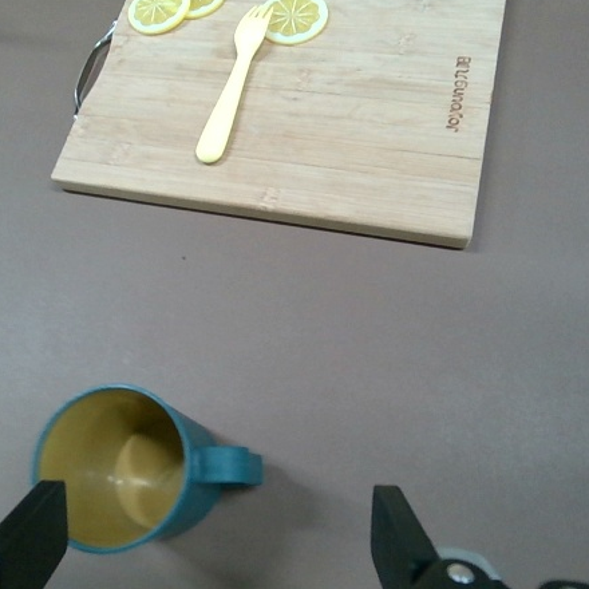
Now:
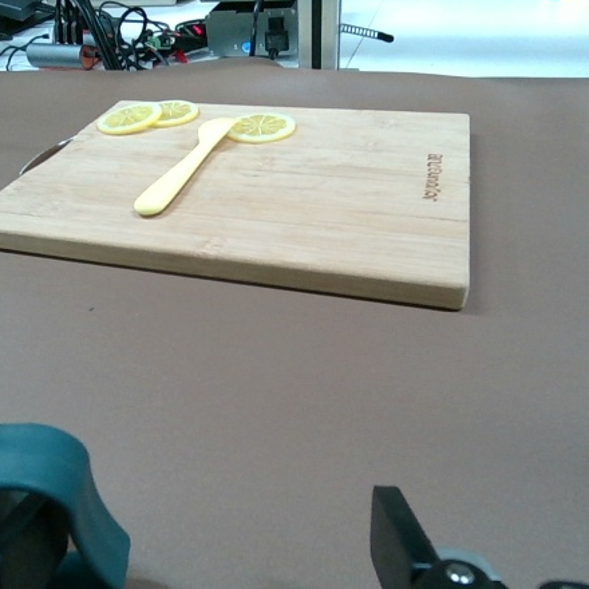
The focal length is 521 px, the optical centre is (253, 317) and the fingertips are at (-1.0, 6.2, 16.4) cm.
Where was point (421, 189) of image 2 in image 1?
[445, 114]
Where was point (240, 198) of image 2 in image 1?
[285, 134]
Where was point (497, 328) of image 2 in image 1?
[492, 271]
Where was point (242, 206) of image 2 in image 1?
[288, 145]
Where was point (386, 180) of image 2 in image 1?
[414, 101]
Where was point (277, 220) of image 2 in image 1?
[319, 163]
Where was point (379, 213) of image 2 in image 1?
[406, 151]
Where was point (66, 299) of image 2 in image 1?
[161, 249]
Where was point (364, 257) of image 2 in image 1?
[392, 208]
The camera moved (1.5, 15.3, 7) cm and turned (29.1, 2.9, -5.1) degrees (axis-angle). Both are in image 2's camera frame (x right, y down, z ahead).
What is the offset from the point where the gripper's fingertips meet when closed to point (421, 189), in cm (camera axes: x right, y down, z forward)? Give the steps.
In image 1: (445, 114)
Lens distortion: small
Corrected for the turn = (445, 114) rotated by (-29.1, -2.9, 5.1) degrees = (411, 405)
Shift in y = 405 - 189 = 216 px
Pixels from centre = 405 - 317 = 88 px
Depth = (focal length * move down - pixels from centre * move ahead) / shift = (521 * 15.3 - 88 * 7) / 216 = (7971.3 - 616) / 216 = 7355.3 / 216 = 34.1 cm
Right of the camera = (x - centre x) * depth / focal length = (421 - 253) * 34.1 / 521 = 11.0 cm
Down from the camera = (y - centre y) * depth / focal length = (189 - 317) * 34.1 / 521 = -8.4 cm
Offset = (right, down, depth) - fingertips = (11.0, -8.4, 34.1) - (-1.0, 6.2, 16.4) = (12.0, -14.6, 17.7) cm
Between the fingers? no
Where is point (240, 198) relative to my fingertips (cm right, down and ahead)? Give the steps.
In image 1: (285, 134)
Lens distortion: small
Corrected for the turn = (285, 134) rotated by (-29.1, -2.9, 5.1) degrees = (261, 409)
Shift in y = 409 - 198 = 211 px
Pixels from centre = 409 - 317 = 92 px
Depth = (focal length * move down - pixels from centre * move ahead) / shift = (521 * 15.3 - 92 * 7) / 211 = (7971.3 - 644) / 211 = 7327.3 / 211 = 34.7 cm
Right of the camera = (x - centre x) * depth / focal length = (240 - 253) * 34.7 / 521 = -0.9 cm
Down from the camera = (y - centre y) * depth / focal length = (198 - 317) * 34.7 / 521 = -7.9 cm
Offset = (right, down, depth) - fingertips = (-0.9, -7.9, 34.7) - (-1.0, 6.2, 16.4) = (0.1, -14.1, 18.3) cm
Between the fingers? no
